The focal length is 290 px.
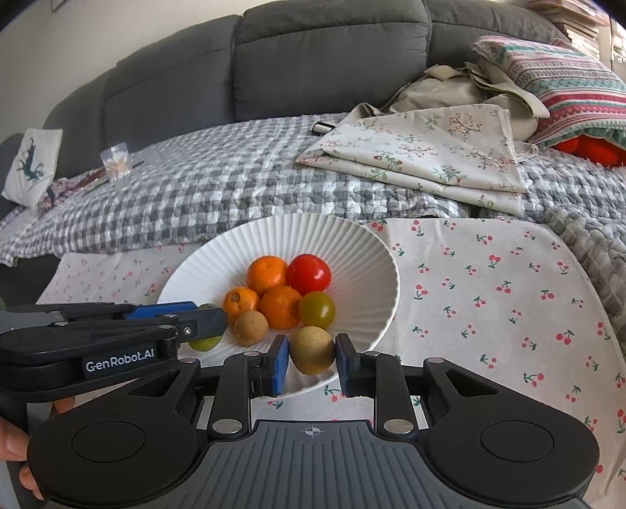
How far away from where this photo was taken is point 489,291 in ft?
0.775

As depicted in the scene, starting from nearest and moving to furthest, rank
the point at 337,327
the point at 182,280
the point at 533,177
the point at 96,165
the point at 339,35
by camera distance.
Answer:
the point at 337,327 → the point at 182,280 → the point at 533,177 → the point at 339,35 → the point at 96,165

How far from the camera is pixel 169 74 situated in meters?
0.742

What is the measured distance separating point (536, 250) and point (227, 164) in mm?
447

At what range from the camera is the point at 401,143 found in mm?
408

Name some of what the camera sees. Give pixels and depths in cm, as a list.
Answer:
- small packet (116, 161): 54.2 cm
- red tomato (309, 273): 25.0 cm
- brown round fruit (250, 328): 22.2 cm
- white ribbed bowl (364, 243): 27.1 cm
- greenish tomato (317, 309): 22.1 cm
- brown kiwi-like fruit (312, 349): 12.7 cm

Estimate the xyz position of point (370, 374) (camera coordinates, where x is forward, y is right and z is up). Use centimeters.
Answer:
(9.5, 1.9, -3.6)

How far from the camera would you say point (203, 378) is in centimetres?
8.4

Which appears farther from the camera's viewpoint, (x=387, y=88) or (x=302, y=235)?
(x=387, y=88)

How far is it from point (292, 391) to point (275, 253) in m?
0.174

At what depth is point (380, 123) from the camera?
0.470 meters

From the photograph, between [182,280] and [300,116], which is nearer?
[182,280]

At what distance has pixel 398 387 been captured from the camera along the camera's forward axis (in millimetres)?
74

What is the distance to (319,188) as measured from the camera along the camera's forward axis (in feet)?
1.176

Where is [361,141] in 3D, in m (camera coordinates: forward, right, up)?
(0.411, 0.073, 0.196)

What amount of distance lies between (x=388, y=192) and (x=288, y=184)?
130 mm

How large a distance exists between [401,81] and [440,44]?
7.68 inches

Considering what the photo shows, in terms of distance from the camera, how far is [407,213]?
31.6cm
